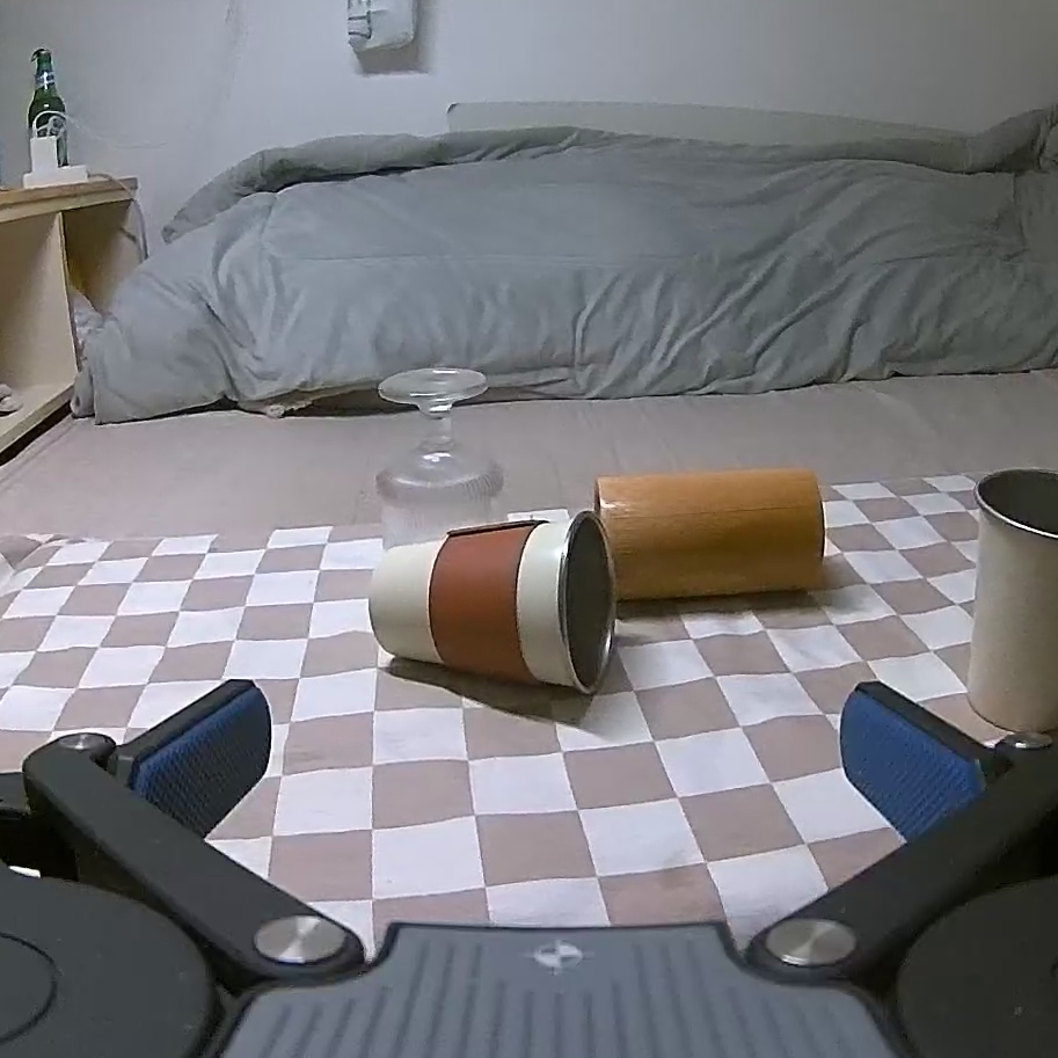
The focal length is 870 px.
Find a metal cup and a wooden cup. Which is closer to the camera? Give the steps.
Metal cup: at (1050, 596), depth ≈ 31.4 cm
Wooden cup: at (714, 530), depth ≈ 45.1 cm
Depths: 31.4 < 45.1
Closer: metal cup
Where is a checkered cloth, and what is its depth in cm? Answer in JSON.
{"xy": [93, 684], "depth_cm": 39.3}
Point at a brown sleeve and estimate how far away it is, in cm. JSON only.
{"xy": [494, 608], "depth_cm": 37.8}
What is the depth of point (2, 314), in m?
1.05
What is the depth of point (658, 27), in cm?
137.7
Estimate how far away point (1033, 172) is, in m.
1.48
